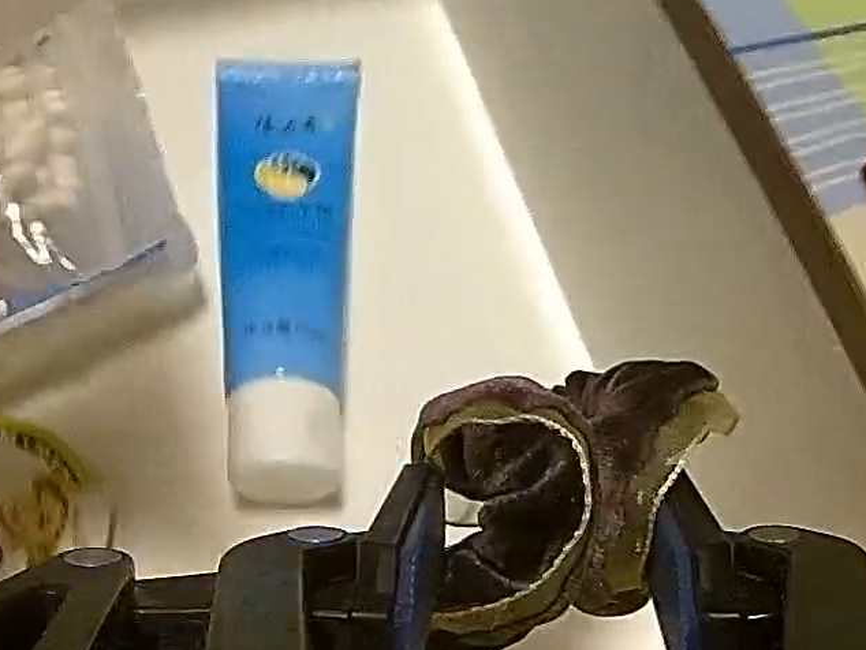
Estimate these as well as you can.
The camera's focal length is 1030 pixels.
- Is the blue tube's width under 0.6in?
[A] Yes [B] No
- [B] No
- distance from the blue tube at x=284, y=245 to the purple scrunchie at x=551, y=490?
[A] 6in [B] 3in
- [A] 6in
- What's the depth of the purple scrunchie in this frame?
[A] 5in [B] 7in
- [A] 5in
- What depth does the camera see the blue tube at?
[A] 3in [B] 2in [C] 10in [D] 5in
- [C] 10in
